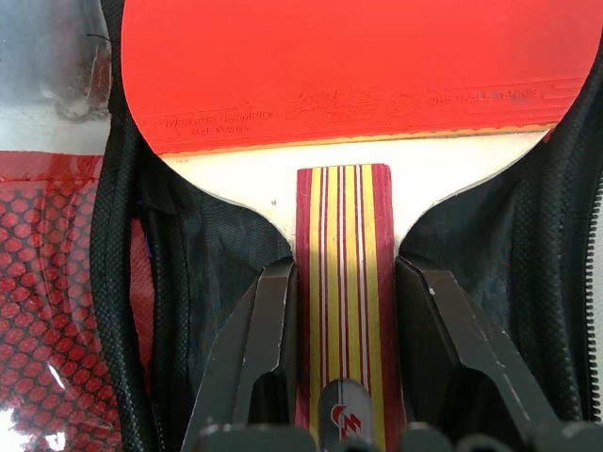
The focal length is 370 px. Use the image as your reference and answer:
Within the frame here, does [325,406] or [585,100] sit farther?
[585,100]

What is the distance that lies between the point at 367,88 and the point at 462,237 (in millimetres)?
51

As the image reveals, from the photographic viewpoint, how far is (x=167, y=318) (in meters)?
0.11

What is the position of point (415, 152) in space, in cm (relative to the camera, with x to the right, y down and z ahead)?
(3.1, -1.9, 9.7)

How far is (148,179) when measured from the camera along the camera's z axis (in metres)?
0.12

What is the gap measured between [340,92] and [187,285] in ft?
0.24

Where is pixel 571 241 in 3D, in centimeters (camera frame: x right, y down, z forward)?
(7.6, 0.4, 10.2)

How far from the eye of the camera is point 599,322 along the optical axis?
95mm

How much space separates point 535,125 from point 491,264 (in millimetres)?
39

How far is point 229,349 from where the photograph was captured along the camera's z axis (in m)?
0.06

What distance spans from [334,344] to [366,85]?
70 millimetres

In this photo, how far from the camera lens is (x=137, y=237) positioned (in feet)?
0.38

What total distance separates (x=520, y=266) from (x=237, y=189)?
0.08 meters

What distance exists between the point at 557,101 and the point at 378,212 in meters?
0.06

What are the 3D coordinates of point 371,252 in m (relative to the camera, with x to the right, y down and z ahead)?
(0.018, 0.006, 0.088)

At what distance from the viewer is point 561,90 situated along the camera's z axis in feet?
0.31

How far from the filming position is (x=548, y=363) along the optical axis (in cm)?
9.5

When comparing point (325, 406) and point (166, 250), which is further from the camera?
point (166, 250)

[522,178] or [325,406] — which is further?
[522,178]

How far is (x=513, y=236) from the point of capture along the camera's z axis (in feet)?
0.35

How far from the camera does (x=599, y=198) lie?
0.10 metres
